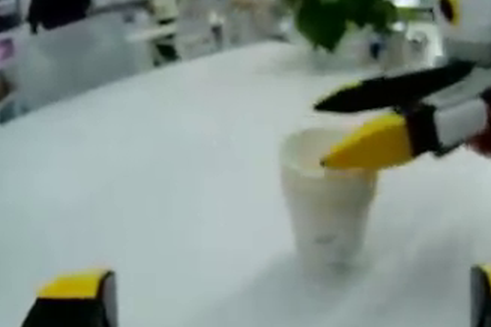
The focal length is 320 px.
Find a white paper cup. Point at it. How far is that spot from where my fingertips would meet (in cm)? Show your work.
Where the fingertips would meet: at (278, 259), depth ~ 12.4 cm
White paper cup: at (328, 201), depth ~ 21.0 cm
Ahead = object depth - fingertip depth = 21.0 - 12.4 = 8.6 cm
Right of the fingertips ~ 3.1 cm
Down from the fingertips ~ -0.7 cm
Straight-line distance = sqrt(ahead**2 + right**2 + down**2) = sqrt(8.6**2 + 3.1**2 + (-0.7)**2) = 9.2 cm
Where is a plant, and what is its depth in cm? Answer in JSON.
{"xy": [331, 3], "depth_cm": 73.0}
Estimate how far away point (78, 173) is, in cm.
45.2
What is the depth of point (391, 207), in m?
0.330
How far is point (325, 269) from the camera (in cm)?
25.3
